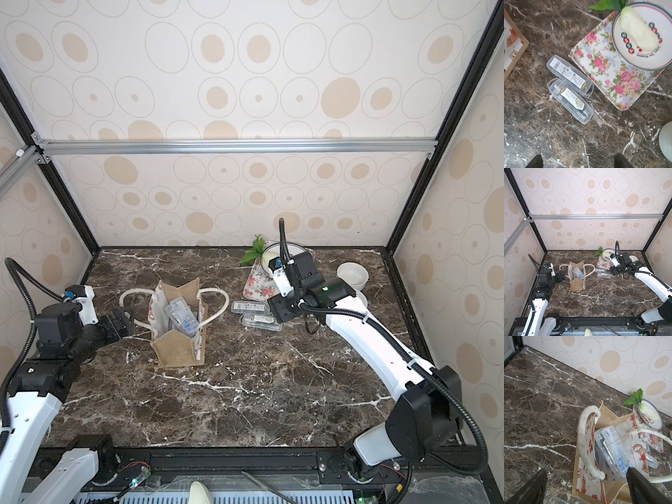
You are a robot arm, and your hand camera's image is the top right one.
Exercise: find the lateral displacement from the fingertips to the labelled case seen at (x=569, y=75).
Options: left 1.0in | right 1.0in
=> left 1.0in
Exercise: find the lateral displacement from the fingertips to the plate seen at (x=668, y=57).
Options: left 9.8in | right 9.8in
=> right 9.8in
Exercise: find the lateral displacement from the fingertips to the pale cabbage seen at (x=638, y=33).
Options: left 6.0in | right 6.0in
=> right 6.0in
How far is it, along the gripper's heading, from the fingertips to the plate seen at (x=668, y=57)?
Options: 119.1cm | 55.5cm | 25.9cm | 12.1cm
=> 25.9cm
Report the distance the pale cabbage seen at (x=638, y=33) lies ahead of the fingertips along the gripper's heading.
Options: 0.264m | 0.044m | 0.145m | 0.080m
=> 0.264m
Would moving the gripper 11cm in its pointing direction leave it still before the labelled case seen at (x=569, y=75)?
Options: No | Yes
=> Yes
